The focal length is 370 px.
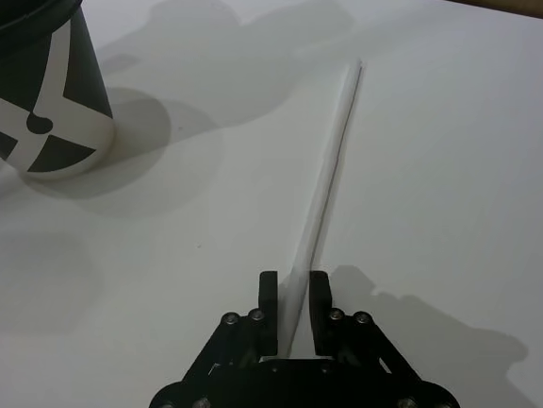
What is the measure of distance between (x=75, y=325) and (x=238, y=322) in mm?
82

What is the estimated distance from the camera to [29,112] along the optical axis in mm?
164

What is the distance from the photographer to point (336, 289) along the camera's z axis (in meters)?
0.180

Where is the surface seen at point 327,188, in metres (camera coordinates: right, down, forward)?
(0.032, -0.009, 0.213)

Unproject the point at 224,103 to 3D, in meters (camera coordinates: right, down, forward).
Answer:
(-0.032, -0.068, 0.252)

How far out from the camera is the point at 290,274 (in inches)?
7.21

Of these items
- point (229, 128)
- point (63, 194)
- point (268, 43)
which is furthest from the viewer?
point (268, 43)

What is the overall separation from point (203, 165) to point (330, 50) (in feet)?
0.471

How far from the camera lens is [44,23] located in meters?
0.142

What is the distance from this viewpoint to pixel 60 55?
0.519ft

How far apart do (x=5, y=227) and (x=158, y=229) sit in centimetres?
8.4

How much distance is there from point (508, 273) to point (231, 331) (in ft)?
0.471

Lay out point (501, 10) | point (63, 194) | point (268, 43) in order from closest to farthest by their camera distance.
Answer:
point (63, 194) < point (268, 43) < point (501, 10)

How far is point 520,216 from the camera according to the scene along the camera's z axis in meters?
0.205

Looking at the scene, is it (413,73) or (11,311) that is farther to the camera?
(413,73)

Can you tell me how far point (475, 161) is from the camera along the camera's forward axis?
0.742 ft

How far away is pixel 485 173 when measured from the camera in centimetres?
22.2

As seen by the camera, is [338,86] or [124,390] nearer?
[124,390]

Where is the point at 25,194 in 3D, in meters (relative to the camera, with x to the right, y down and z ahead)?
(-0.141, -0.006, 0.209)

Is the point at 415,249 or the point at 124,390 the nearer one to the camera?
the point at 124,390

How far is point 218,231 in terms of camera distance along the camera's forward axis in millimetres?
196

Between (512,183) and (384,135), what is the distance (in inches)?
3.13

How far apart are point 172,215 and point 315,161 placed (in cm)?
8.9
